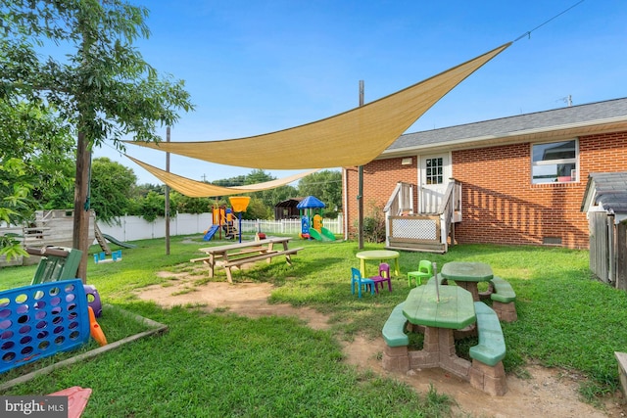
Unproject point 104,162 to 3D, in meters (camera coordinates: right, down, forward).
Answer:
(-12.17, -2.68, 16.59)

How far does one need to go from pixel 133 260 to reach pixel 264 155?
19.1ft

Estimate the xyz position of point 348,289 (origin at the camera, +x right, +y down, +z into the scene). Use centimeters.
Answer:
(58, 134, 477)

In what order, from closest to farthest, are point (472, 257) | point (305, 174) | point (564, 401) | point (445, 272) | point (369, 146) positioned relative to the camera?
point (564, 401) → point (445, 272) → point (369, 146) → point (472, 257) → point (305, 174)

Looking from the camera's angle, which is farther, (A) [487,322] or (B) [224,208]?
(B) [224,208]

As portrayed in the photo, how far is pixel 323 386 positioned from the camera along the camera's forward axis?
7.04 ft

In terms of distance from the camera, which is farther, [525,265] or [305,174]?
[305,174]

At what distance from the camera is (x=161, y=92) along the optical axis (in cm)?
309

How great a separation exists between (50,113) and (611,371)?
600 cm

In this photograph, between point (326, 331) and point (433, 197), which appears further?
point (433, 197)

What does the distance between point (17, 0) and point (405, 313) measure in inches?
161

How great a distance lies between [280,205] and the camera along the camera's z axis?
35.2 m

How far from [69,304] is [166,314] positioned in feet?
3.95

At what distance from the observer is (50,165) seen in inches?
99.2

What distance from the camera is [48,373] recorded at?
2383 mm

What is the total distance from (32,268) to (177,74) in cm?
838

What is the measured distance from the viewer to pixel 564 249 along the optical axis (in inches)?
292

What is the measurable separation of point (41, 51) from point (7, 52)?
234 mm

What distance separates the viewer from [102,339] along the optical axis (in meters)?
2.89

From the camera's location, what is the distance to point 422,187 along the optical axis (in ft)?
31.8

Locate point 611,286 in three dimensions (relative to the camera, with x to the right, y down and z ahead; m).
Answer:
(4.42, 1.15, 4.23)

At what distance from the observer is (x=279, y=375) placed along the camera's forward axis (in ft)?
7.57

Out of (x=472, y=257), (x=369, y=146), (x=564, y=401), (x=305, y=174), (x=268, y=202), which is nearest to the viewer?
(x=564, y=401)
